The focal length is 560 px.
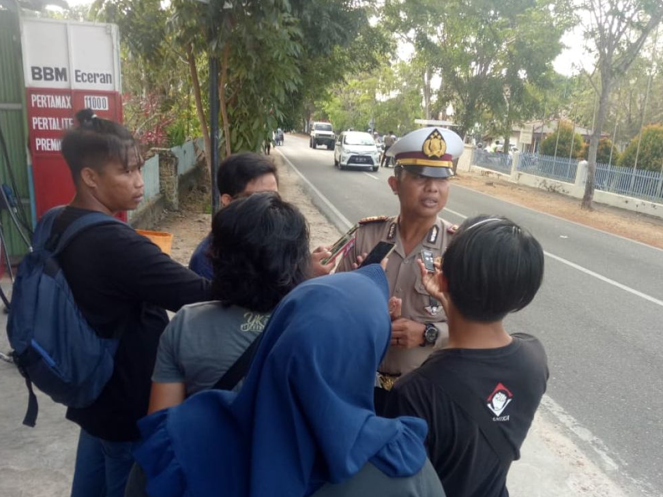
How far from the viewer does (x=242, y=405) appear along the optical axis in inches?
34.0

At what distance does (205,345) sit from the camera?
1238 mm

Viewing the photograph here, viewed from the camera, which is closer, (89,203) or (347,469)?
(347,469)

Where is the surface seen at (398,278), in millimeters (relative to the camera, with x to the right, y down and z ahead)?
(270, 122, 2282)

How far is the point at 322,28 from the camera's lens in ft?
34.3

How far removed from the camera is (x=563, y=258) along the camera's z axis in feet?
29.5

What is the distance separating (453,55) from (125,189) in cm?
2182

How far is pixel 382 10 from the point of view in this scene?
18.0 metres

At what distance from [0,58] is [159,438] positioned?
17.6 feet

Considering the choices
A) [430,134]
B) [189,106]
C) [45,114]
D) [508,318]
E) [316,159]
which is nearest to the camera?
[430,134]

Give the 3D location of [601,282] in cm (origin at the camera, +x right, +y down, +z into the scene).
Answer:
(362, 46, 759)

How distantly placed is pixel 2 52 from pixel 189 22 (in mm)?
1714

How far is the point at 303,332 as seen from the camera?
82cm

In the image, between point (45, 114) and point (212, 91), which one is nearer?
point (212, 91)

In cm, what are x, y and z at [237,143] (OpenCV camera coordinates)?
(-137, -152, 807)

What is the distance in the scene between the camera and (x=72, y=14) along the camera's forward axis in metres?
14.3

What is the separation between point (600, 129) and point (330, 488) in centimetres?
1696

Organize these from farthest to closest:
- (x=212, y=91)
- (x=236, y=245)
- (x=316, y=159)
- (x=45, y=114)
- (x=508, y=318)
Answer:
(x=316, y=159), (x=508, y=318), (x=45, y=114), (x=212, y=91), (x=236, y=245)

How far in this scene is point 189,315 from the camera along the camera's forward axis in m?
1.28

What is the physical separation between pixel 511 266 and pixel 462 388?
310 mm

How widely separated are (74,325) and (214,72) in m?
3.02

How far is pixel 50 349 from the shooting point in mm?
1609

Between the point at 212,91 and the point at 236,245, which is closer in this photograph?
the point at 236,245
